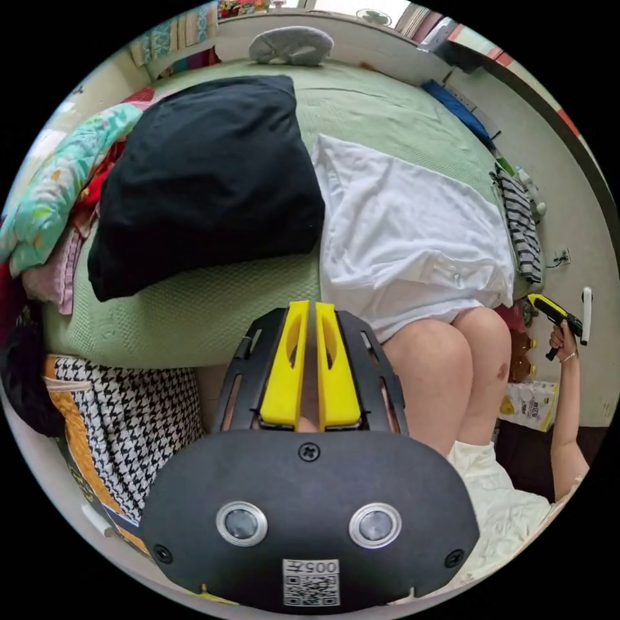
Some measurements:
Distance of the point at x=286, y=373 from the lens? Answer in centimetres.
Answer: I'd say 7.7 cm.
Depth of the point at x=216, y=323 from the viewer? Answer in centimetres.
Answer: The point at x=216, y=323 sits about 22.9 cm away.
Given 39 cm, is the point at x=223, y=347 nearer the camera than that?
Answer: Yes
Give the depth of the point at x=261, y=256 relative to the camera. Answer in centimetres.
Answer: Its depth is about 20.4 cm.
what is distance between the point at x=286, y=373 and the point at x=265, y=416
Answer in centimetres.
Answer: About 2.1 cm apart.
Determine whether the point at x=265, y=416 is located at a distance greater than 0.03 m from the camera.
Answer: Yes
